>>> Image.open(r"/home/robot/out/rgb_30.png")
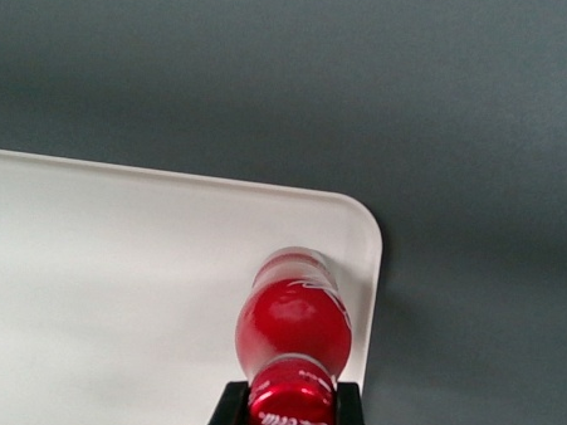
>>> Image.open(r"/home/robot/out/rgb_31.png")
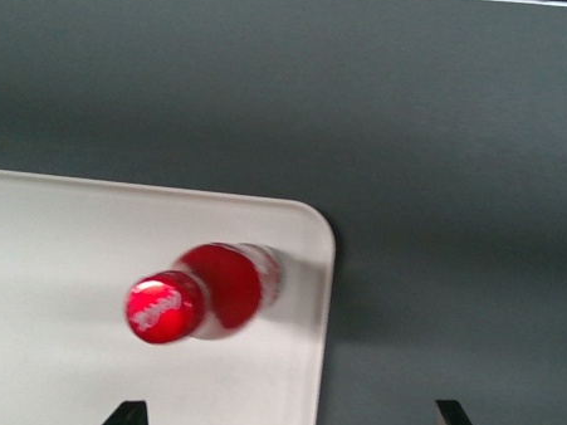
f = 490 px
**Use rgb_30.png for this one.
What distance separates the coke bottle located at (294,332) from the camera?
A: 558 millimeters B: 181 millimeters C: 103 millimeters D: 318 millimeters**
B: 181 millimeters

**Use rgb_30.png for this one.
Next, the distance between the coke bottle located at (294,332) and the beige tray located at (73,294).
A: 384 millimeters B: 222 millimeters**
B: 222 millimeters

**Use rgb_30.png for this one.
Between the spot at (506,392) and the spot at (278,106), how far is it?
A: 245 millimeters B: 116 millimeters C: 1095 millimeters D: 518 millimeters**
A: 245 millimeters

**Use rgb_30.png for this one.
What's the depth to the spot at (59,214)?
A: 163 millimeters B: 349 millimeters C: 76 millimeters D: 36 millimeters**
B: 349 millimeters

